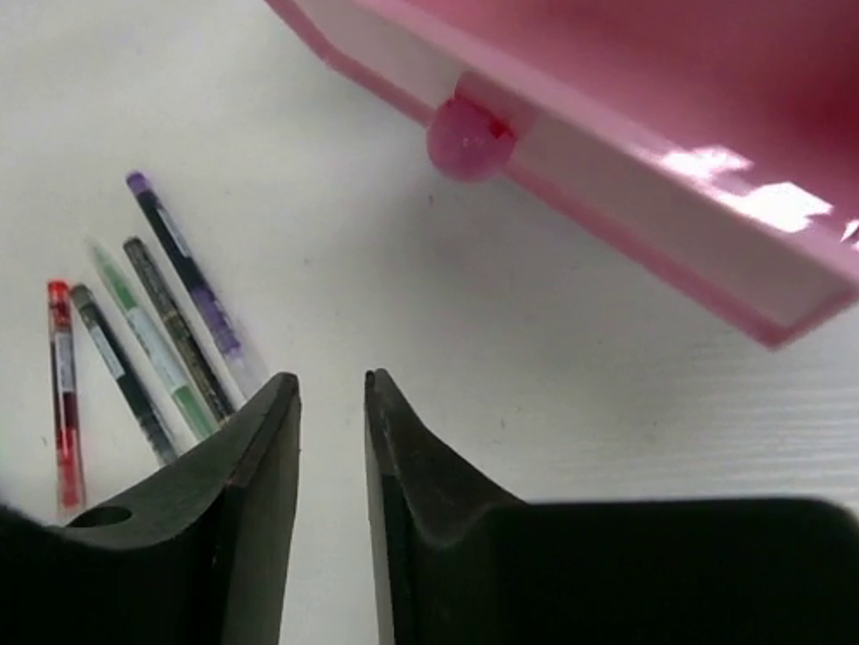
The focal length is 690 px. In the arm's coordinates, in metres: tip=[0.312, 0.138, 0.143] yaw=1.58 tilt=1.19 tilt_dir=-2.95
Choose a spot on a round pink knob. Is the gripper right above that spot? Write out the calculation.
Round pink knob: at (467, 137)
Spot straight below the gripper: (477, 427)
Gap right in the picture ≈ 0.035 m
Gap up in the picture ≈ 0.049 m
Picture right, in the arm's axes = (cos(yaw), sin(yaw)) = (cos(1.58), sin(1.58)) = (-0.009, 1.000)
Picture up, in the arm's axes = (-sin(yaw), cos(yaw)) = (-1.000, -0.009)
Move = gap right * picture right + gap up * picture up = 0.035 * (-0.009, 1.000) + 0.049 * (-1.000, -0.009) = (-0.049, 0.035) m
Target = tip + move = (0.312, 0.138) + (-0.049, 0.035) = (0.263, 0.173) m
Distance to move = sqrt((-0.049)^2 + 0.035^2) = 0.060 m
Lined up (within 0.02 m)? 0.060 >= 0.02, so no
